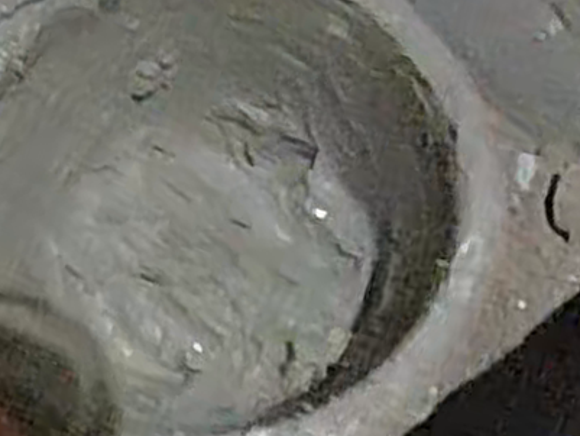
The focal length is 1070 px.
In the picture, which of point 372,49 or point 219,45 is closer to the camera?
point 372,49

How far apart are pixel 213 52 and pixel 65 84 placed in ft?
0.281

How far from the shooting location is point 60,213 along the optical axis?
1.874 feet

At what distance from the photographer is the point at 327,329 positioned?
0.549 meters

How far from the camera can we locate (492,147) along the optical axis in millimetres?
631

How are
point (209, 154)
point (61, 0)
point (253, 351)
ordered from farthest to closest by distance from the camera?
1. point (209, 154)
2. point (253, 351)
3. point (61, 0)

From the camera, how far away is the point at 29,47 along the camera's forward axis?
49.1cm

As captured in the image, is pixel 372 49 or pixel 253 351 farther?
pixel 253 351

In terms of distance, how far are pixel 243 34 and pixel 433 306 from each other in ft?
0.614

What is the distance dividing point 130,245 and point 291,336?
0.104 m

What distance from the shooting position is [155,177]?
61.1 cm

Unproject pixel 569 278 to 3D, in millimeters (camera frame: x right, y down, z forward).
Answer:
(146, 32, 563)

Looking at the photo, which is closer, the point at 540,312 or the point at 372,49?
the point at 372,49

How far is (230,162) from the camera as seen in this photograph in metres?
0.621

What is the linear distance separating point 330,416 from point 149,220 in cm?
20.7

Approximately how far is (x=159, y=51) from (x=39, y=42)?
74 mm

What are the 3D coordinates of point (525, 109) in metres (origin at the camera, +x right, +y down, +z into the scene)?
(0.132, -0.061, 0.599)

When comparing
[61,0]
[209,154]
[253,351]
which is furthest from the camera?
[209,154]

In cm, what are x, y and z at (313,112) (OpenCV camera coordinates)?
(1.2, -5.7, 57.7)

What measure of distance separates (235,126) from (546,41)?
0.178 m

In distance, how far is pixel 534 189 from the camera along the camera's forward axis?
1.969 ft

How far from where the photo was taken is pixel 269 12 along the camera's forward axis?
526mm

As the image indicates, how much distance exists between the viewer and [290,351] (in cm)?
54.3
